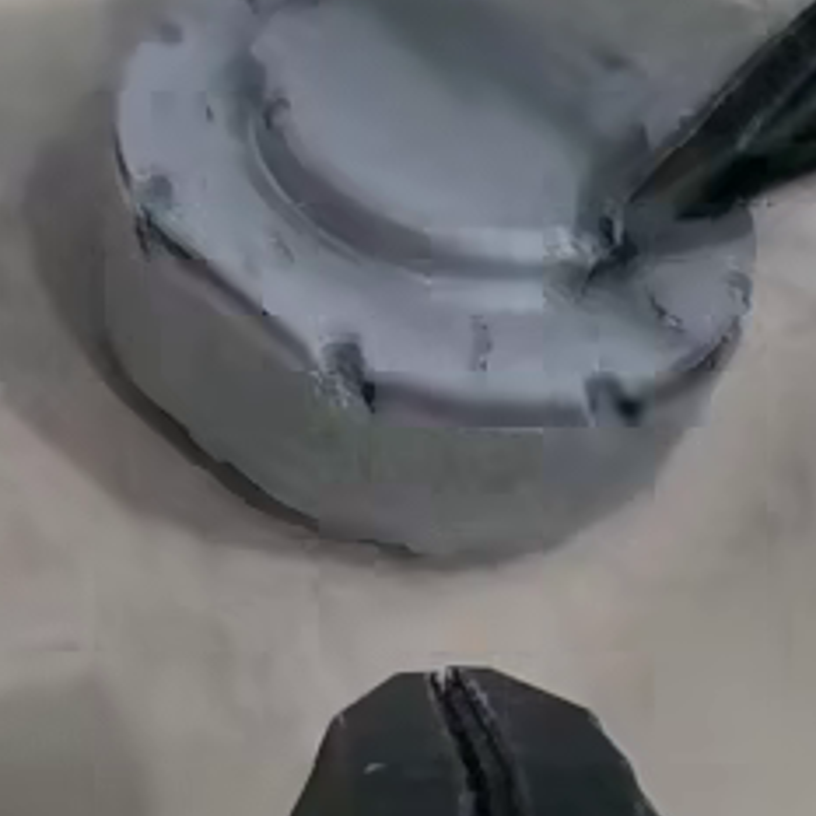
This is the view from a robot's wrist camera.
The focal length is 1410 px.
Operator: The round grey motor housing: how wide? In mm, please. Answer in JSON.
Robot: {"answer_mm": 84}
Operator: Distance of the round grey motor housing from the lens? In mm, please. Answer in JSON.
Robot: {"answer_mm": 175}
